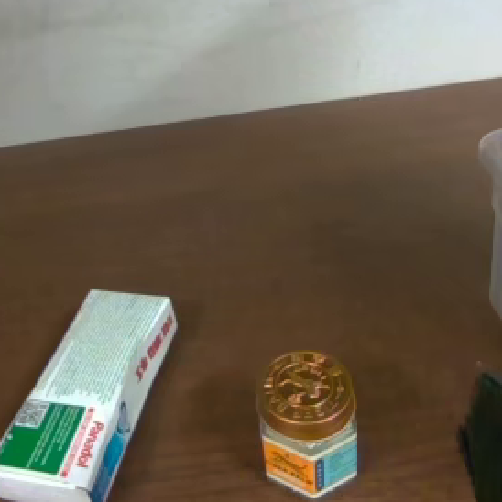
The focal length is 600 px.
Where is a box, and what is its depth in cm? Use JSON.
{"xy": [54, 464], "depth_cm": 25.1}
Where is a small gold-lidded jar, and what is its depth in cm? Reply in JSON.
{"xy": [305, 387], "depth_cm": 24.1}
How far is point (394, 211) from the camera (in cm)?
42.5
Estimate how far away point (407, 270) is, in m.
0.37
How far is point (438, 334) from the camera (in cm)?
32.0
